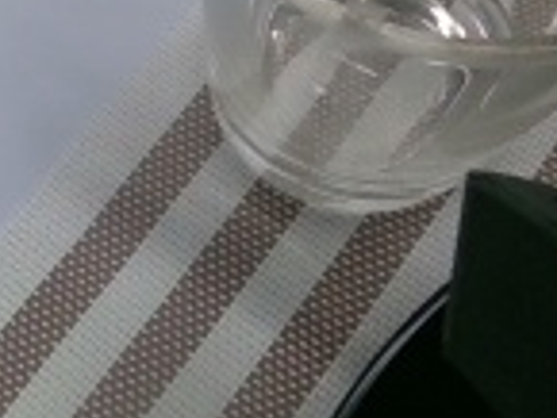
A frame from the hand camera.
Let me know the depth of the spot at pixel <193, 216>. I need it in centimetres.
18.3 cm
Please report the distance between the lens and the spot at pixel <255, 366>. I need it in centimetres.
17.6 cm
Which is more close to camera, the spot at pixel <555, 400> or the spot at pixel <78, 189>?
The spot at pixel <555, 400>
